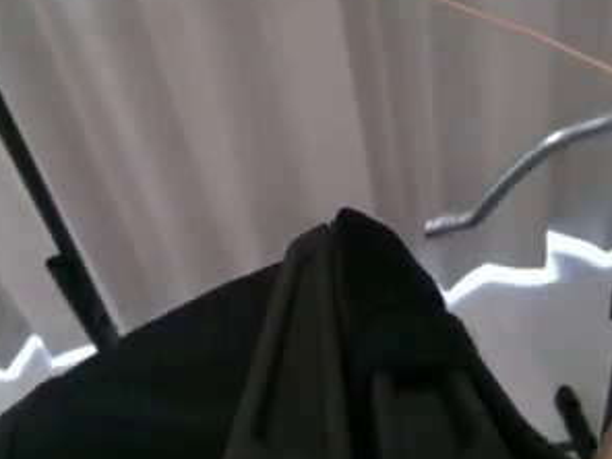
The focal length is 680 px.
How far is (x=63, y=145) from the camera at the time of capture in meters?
1.297

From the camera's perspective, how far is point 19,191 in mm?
1338

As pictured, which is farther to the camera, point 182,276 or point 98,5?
point 182,276

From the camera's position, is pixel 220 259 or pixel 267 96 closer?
pixel 267 96

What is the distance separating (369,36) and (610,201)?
68.9cm

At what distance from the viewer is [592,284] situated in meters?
1.575

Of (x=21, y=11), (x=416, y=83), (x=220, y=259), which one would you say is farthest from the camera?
(x=220, y=259)

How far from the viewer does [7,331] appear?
159.6 cm

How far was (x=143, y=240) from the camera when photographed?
4.826 ft

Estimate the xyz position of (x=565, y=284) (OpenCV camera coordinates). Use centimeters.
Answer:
(60.6, 13.1, 158.7)

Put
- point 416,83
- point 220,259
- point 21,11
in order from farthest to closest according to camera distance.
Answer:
point 220,259
point 416,83
point 21,11

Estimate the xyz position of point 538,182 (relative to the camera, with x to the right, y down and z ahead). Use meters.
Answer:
(0.489, -0.095, 1.439)

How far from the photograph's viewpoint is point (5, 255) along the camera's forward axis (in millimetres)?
1453

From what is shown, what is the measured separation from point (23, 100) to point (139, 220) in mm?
346

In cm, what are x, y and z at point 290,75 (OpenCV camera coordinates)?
(-2.9, -28.3, 126.0)

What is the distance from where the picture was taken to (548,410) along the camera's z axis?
136.4cm

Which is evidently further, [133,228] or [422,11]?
[133,228]

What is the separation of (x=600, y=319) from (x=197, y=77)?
101.0cm

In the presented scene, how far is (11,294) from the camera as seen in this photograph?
1.528 meters

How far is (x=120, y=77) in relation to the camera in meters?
1.231

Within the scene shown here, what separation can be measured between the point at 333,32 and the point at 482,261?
2.181ft

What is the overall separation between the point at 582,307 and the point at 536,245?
6.80 inches

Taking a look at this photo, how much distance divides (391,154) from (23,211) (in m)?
0.771
